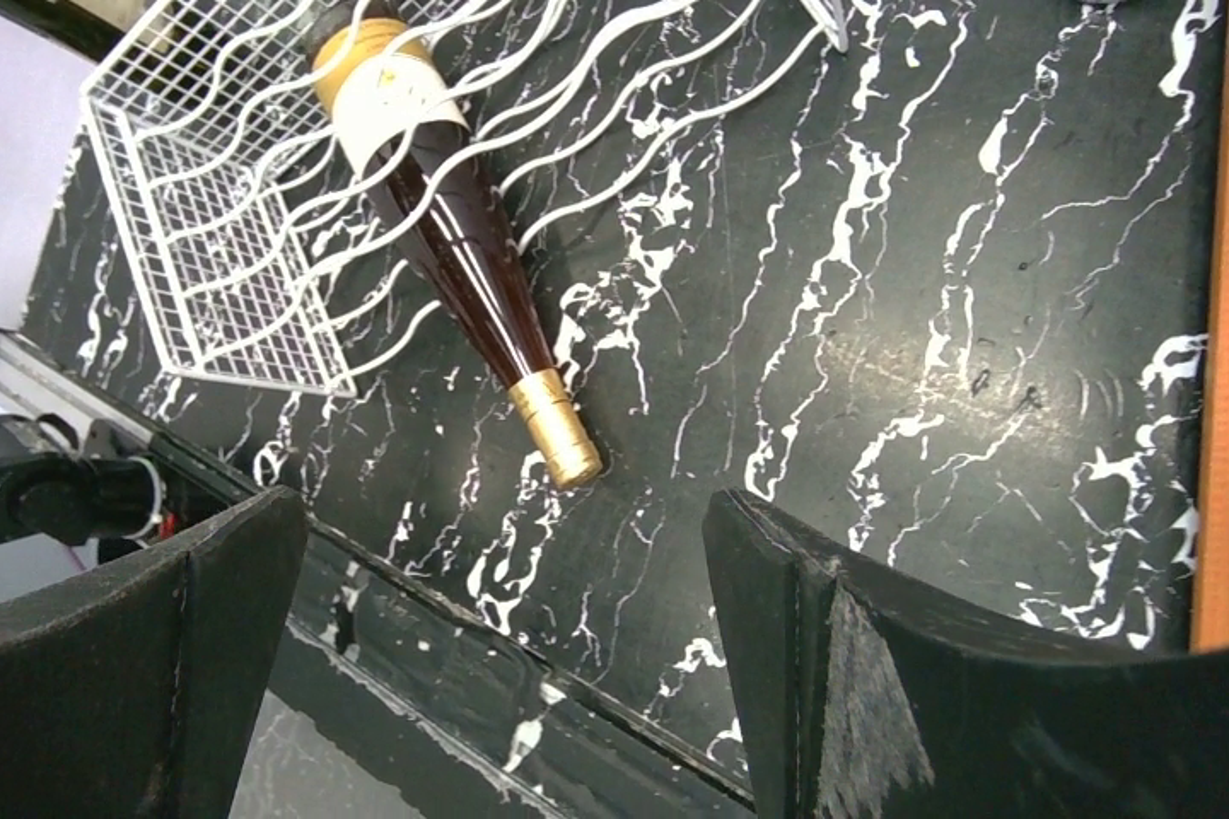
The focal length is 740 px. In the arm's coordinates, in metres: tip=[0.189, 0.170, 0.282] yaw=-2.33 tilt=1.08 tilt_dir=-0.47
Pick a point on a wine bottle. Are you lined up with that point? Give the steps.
Wine bottle: pixel (454, 224)
Going straight down, the gripper lands at: (768, 510)
Gap right in the image ≈ -0.151 m
Gap up in the image ≈ 0.161 m
Image right, in the arm's axes = (cos(yaw), sin(yaw)) = (cos(-2.33), sin(-2.33)) = (-0.688, -0.725)
Image up, in the arm's axes = (-sin(yaw), cos(yaw)) = (0.725, -0.688)
Move = gap right × image right + gap up × image up = -0.151 × (-0.688, -0.725) + 0.161 × (0.725, -0.688) = (0.221, -0.001) m
New position = tip + move = (0.189, 0.170) + (0.221, -0.001) = (0.410, 0.169) m
Distance to move = √(0.221² + (-0.001)²) = 0.221 m
Lined up (within 0.02 m)? 0.221 ≥ 0.02, so no
